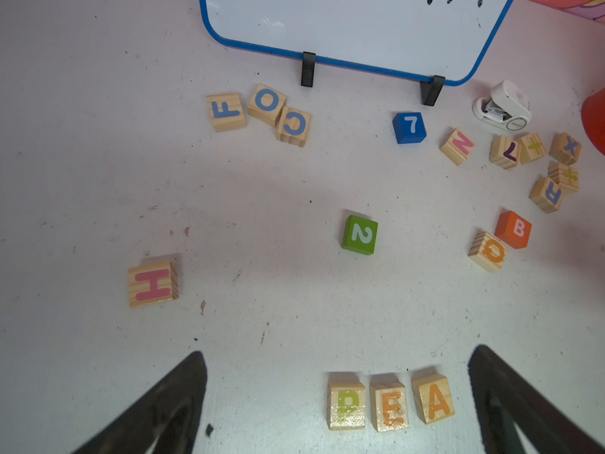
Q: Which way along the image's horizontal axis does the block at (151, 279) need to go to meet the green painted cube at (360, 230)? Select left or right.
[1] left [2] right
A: [2]
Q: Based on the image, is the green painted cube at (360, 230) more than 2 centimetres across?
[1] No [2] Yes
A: [2]
